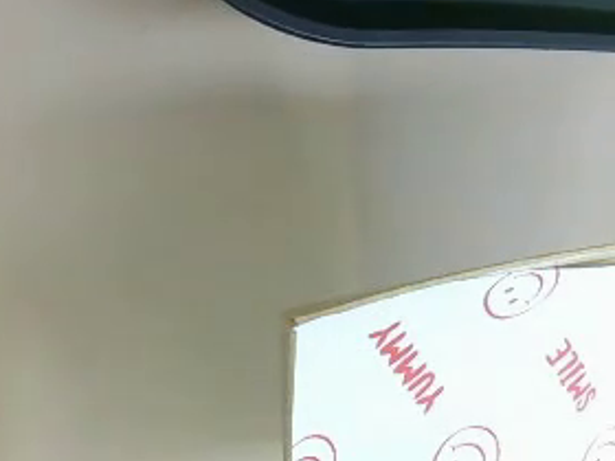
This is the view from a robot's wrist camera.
How far away from the viewer does pixel (440, 422) sit?
Answer: 15 cm from the camera.
What's the z-distance of pixel (411, 211) from the camera?
Answer: Its depth is about 35 cm.
Compute the depth of pixel (227, 304) in camera coordinates.
Answer: About 34 cm.
Depth of pixel (47, 242) from the viewer?
Answer: 32 cm or so.
From the camera's viewpoint, is pixel (255, 91) closer in than pixel (552, 339)? Return a boolean.
Answer: False
Please tell me the depth of pixel (288, 255) as seen from the camera.
Answer: It's roughly 34 cm from the lens.
